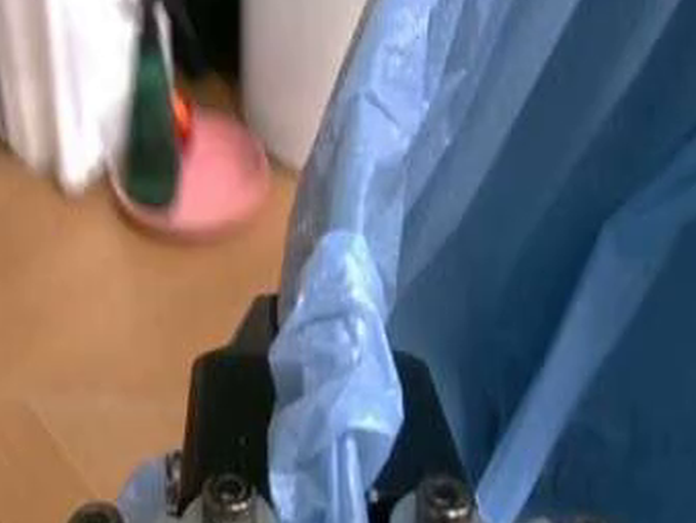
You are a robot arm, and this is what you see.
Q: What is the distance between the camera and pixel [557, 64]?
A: 17.5 centimeters.
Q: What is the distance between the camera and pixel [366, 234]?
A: 10.3 centimeters.
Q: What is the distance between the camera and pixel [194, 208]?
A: 84.7 centimeters.
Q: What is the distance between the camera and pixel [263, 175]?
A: 88.8 centimeters.
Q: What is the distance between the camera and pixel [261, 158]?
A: 90.5 centimeters.
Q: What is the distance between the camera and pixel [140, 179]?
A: 80.5 centimeters.
